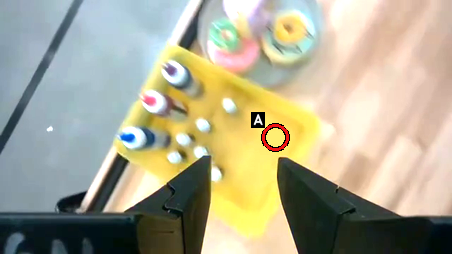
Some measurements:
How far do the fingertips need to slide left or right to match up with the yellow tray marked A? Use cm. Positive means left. -6.5
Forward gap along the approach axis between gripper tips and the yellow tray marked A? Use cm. 24.4
